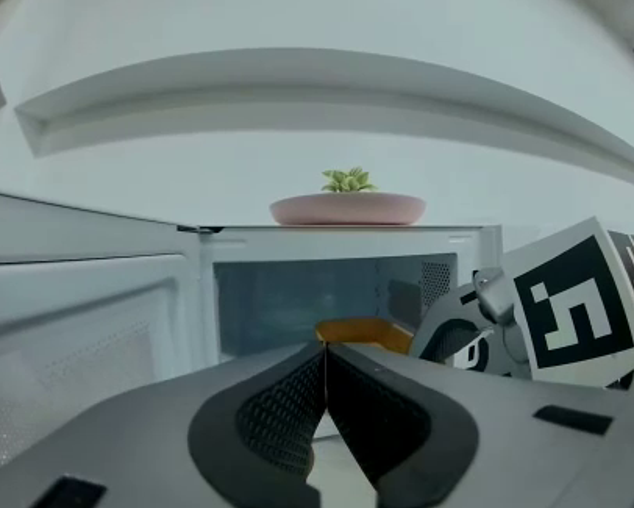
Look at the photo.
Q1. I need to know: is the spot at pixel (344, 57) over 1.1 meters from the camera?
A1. no

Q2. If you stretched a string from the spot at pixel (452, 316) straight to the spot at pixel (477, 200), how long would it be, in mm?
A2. 716 millimeters

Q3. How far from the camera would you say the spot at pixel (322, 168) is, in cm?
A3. 64.7 centimeters

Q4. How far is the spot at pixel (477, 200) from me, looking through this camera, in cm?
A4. 69.5 centimeters

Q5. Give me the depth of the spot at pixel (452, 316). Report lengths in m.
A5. 0.175 meters

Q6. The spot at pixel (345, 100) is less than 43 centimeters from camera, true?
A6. no

